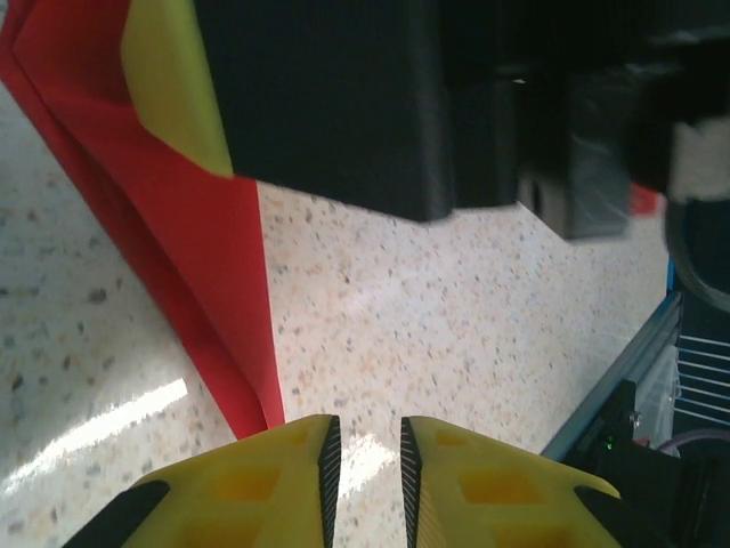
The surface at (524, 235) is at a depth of 24.4cm.
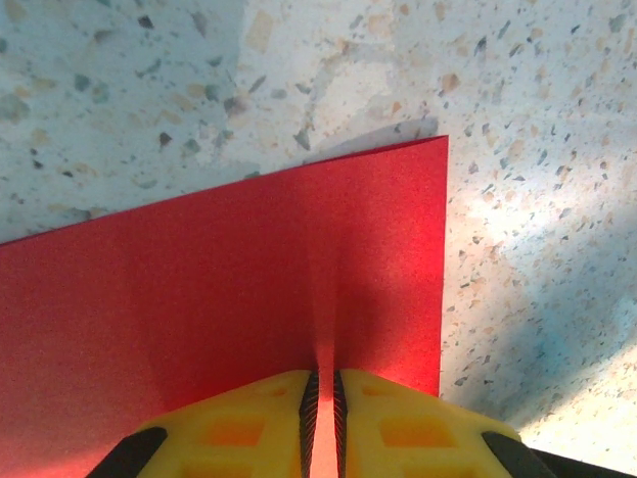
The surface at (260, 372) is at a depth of 8.2cm.
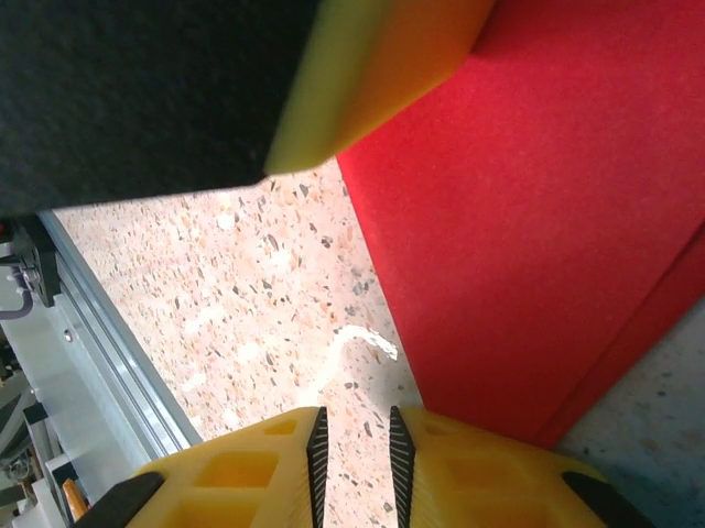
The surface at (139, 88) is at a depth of 2.8cm.
